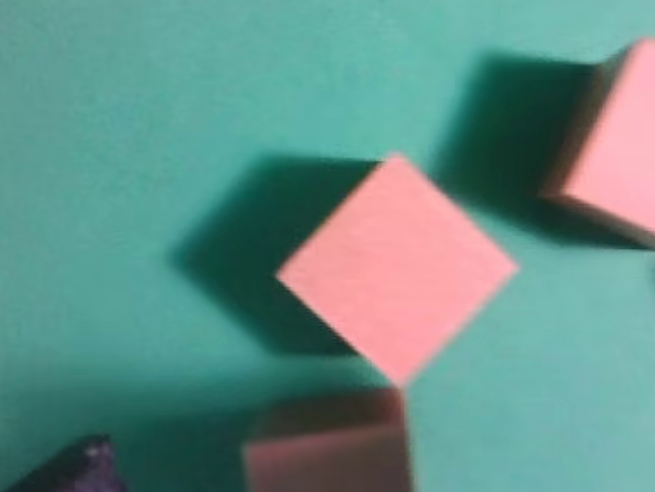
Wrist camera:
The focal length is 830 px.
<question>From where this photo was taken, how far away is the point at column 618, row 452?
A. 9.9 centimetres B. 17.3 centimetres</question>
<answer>B</answer>
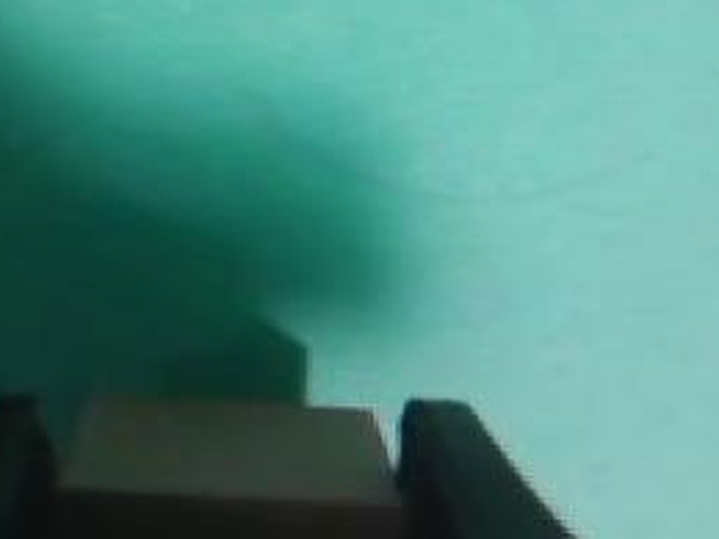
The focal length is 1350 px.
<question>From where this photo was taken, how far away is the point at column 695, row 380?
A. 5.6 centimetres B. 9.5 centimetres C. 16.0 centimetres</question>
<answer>C</answer>
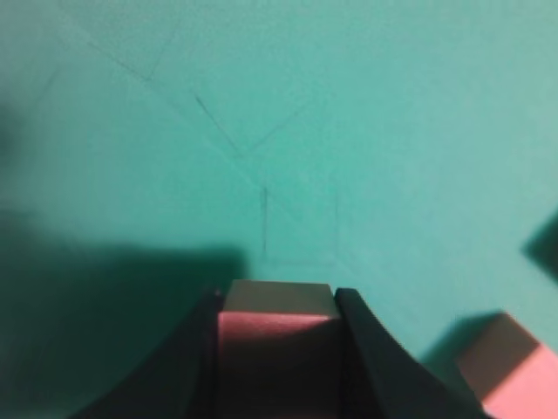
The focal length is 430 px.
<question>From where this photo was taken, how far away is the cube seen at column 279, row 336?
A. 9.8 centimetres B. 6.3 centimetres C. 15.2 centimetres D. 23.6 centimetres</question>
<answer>A</answer>
